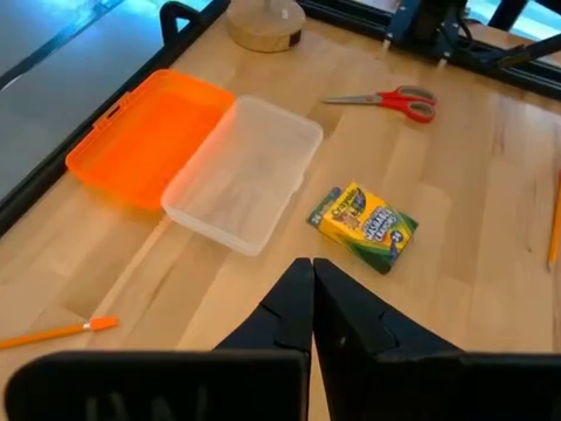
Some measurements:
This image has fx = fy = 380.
Input: Once the photo is flipped left to right, which side of the frame holds the red-handled scissors, left or right?
Output: left
Input: Would the horizontal pixel coordinate of the centre be larger than that of the red-handled scissors?
Output: no
